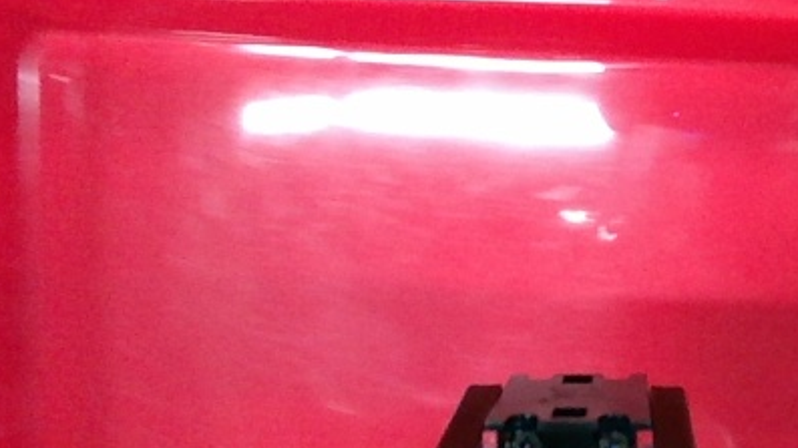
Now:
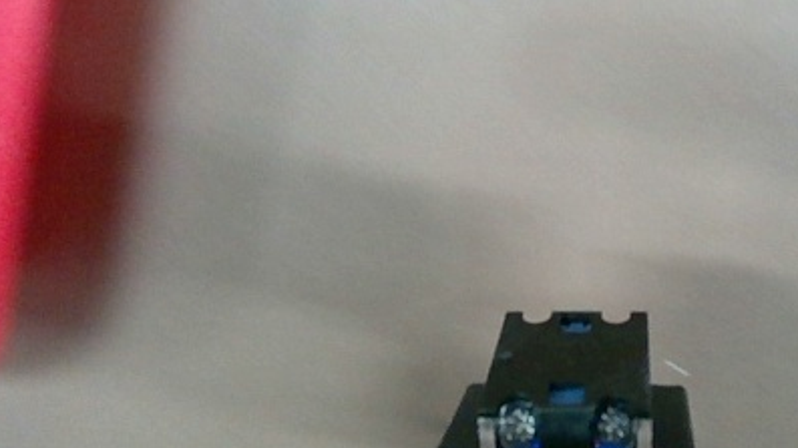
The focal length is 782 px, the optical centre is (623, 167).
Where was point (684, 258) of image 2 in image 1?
out of view
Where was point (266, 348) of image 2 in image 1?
out of view
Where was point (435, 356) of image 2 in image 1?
out of view
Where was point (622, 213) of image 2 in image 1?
out of view
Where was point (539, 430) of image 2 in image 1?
moved
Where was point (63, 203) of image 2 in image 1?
out of view
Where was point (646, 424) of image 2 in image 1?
moved
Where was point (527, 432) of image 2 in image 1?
moved
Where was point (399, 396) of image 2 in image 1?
out of view
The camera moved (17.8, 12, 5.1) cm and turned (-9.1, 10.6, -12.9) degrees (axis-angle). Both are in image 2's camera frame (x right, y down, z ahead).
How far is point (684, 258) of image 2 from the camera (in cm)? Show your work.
Same point in image 1: out of view, so can't triangulate
Depth by eye ≈ 22.7 cm
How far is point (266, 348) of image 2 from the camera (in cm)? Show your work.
Same point in image 1: out of view, so can't triangulate
Depth by eye ≈ 22.9 cm
